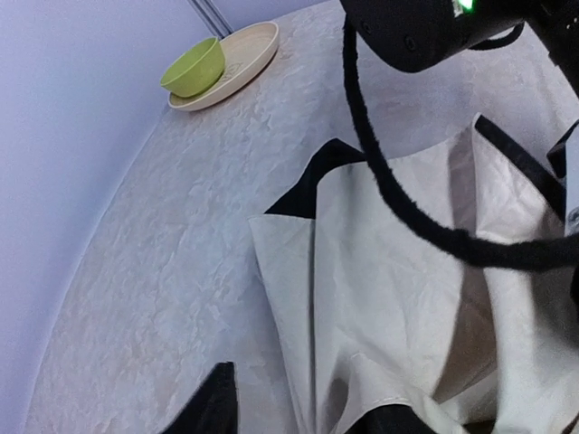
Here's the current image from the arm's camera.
i need the depth for the spot at (274, 418)
I need it in inches. Reply in plain English. Answer: I'd say 6.2 inches.
Tell me how far into the scene the spot at (242, 153) sits, measured from the camera. I need it in inches. Reply in plain English. Answer: Its depth is about 12.3 inches.
Check the photo: how much farther is the spot at (195, 72) than the spot at (244, 333) (inches)? Reply in plain English. Answer: By about 7.9 inches.
